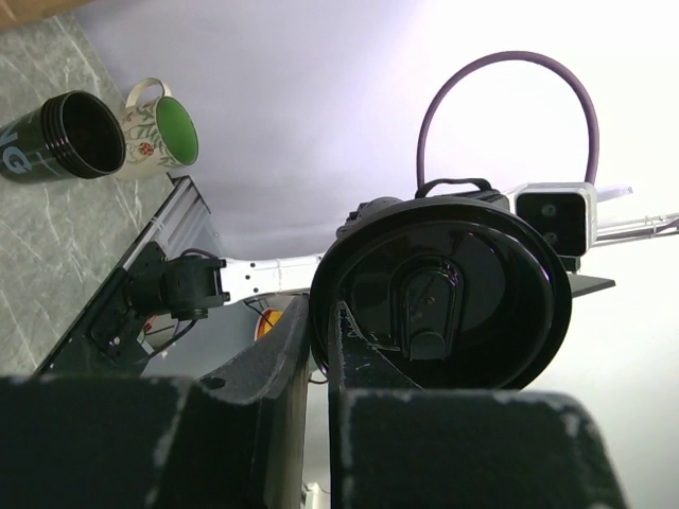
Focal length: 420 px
farther-by the surface at x=178, y=216 vs the surface at x=637, y=64: 14.3 centimetres
farther-by the surface at x=229, y=99 vs the surface at x=351, y=238: 56.9 centimetres
farther-by the surface at x=330, y=18 vs the lid at x=446, y=292: 46.7 centimetres
